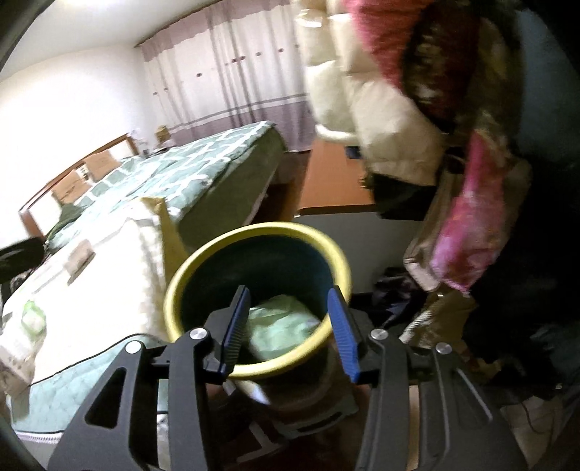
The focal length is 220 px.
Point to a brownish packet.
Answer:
(80, 255)

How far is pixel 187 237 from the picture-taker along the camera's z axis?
0.803 m

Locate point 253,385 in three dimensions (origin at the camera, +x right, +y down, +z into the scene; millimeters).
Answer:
(-69, 296, 368)

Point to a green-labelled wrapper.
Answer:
[35,317]

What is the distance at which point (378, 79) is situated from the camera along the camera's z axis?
0.580 feet

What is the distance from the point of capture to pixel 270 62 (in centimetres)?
214.8

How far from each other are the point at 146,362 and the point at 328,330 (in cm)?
16.5

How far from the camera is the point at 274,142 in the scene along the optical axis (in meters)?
1.879

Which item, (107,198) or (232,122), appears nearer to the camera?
(107,198)

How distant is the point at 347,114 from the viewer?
0.264 m

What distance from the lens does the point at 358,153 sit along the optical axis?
832 mm

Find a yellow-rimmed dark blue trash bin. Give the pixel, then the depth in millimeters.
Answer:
[203, 268], 323 millimeters

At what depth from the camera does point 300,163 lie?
2.550 m

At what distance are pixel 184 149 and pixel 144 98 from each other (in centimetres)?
193.4

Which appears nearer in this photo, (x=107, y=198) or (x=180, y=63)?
(x=107, y=198)

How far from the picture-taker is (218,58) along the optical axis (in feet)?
7.021

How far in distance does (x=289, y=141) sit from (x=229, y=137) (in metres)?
1.242

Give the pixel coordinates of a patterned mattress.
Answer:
(90,386)

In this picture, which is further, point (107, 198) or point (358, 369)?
point (107, 198)

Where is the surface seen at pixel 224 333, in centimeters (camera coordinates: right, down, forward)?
(-2.5, 3.8, 7.8)

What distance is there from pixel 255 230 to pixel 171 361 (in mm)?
290
